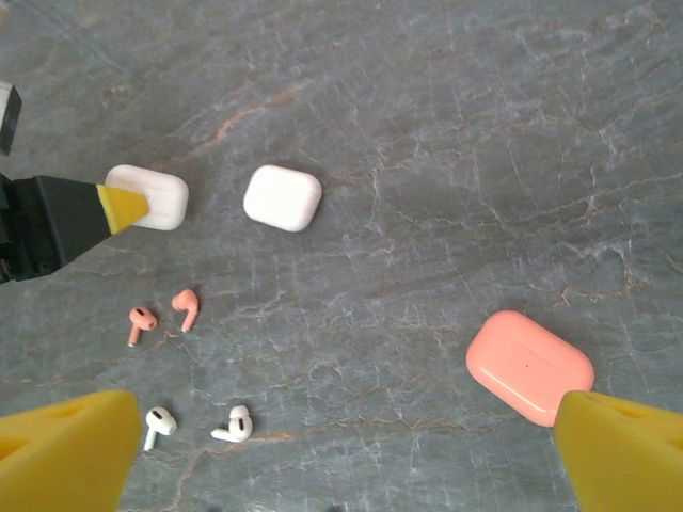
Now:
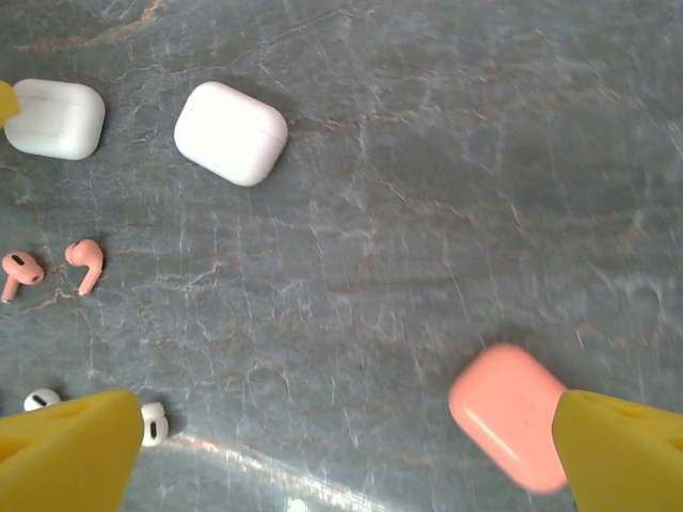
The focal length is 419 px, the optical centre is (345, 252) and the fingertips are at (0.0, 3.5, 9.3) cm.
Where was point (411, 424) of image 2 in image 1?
[442, 392]
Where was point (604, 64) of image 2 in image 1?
[541, 100]
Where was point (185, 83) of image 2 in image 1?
[248, 172]
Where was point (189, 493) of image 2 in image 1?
[272, 480]
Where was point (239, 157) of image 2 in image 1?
[289, 211]
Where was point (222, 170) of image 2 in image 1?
[278, 222]
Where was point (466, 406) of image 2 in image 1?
[480, 366]
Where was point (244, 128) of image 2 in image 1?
[291, 191]
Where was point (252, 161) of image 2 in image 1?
[299, 213]
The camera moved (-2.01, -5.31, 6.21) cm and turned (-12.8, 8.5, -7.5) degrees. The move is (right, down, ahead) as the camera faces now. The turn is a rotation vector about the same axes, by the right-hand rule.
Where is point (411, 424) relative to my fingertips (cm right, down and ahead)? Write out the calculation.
Same point in image 1: (442, 392)
Lens distortion: small
Without the rotation = (442, 392) rotated by (12.8, -8.5, 7.5) degrees = (363, 299)
Shift in y = 299 - 424 = -125 px
Pixels from centre = 299 - 252 = 47 px
Depth = (focal length * move down - pixels from centre * move ahead) / shift = (419 * (-5.31) - 47 * 6.21) / (-125) = (-2224.89 - 291.87) / (-125) = -2516.76 / (-125) = 20.1 cm
Right of the camera = (x - centre x) * depth / focal length = (411 - 345) * 20.1 / 419 = 3.2 cm
Down from the camera = (y - centre y) * depth / focal length = (424 - 252) * 20.1 / 419 = 8.3 cm
From the fingertips = (right, down, depth) - fingertips = (3.2, 8.3, 20.1) - (0.0, 3.5, 9.3) = (3.2, 4.8, 10.8) cm
Between the fingers? no
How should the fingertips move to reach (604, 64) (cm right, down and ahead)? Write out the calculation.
Same point in image 1: (541, 100)
Lens distortion: small
Without the rotation = (541, 100) rotated by (12.8, -8.5, 7.5) degrees = (510, 22)
Shift in x = 510 - 604 = -94 px
Pixels from centre = 510 - 345 = 165 px
Depth = (focal length * move right - pixels from centre * move ahead) / shift = (419 * (-2.01) - 165 * 6.21) / (-94) = (-842.19 - 1024.65) / (-94) = -1866.84 / (-94) = 19.9 cm
Right of the camera ~ 12.5 cm
Down from the camera ~ -9.0 cm
From the fingertips = (right, down, depth) - fingertips = (12.5, -9.0, 19.9) - (0.0, 3.5, 9.3) = (12.5, -12.5, 10.6) cm
Between the fingers? no
